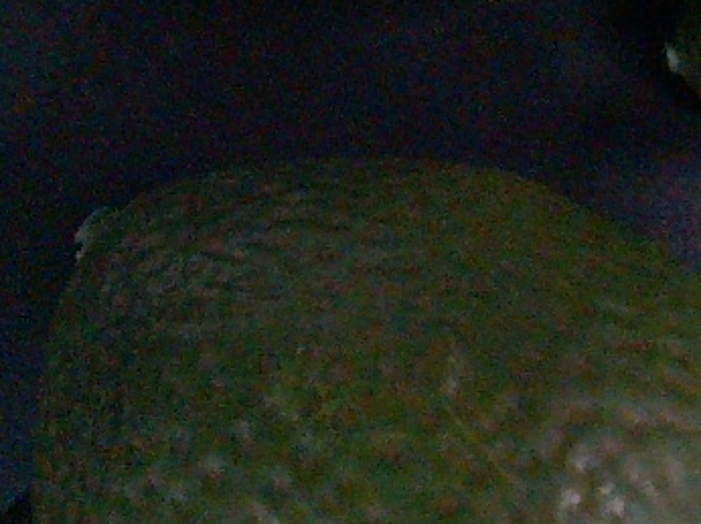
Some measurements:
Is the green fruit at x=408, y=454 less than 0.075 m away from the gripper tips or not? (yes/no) yes
